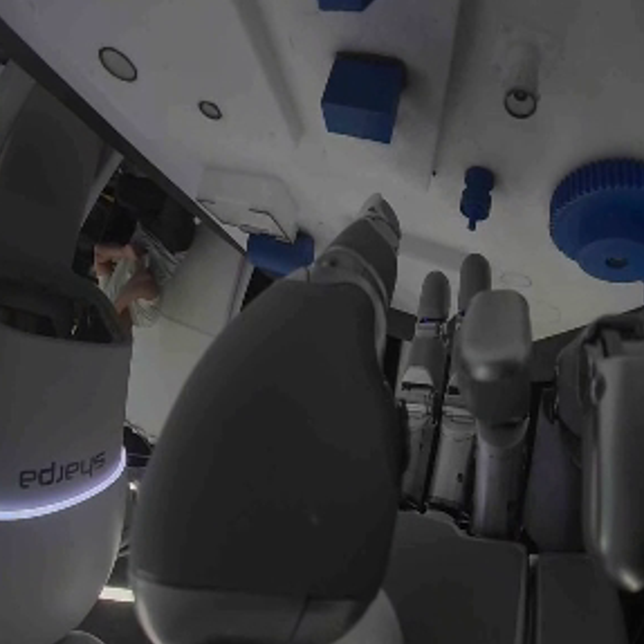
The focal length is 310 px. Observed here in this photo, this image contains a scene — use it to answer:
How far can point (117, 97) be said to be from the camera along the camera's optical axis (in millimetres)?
135

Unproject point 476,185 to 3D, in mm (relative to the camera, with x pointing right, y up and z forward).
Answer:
(64, 47, 111)

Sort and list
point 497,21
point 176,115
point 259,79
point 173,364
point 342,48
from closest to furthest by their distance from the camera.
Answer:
point 497,21 < point 342,48 < point 259,79 < point 176,115 < point 173,364

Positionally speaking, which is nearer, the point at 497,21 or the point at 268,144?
the point at 497,21

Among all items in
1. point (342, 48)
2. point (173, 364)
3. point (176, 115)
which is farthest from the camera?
point (173, 364)

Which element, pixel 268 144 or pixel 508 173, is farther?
pixel 268 144

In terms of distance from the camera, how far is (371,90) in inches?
3.06

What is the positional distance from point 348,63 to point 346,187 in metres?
0.094

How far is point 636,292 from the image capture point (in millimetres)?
119

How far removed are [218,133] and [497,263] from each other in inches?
7.11

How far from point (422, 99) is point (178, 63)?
0.099 meters

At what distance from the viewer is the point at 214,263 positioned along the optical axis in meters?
2.035

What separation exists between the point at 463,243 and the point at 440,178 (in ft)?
0.185

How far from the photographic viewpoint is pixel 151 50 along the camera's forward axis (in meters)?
0.098

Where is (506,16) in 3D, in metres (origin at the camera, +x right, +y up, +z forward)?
(0.046, 0.066, 0.055)

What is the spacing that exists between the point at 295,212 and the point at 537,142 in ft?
0.568

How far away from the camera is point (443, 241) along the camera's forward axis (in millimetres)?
182

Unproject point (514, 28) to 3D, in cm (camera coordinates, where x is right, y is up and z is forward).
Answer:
(4.9, 6.5, 5.6)

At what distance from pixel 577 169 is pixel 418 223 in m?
0.101

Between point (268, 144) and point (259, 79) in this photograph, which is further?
point (268, 144)

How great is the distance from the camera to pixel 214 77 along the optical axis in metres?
0.108

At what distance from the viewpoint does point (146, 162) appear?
0.800ft

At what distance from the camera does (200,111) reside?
132mm
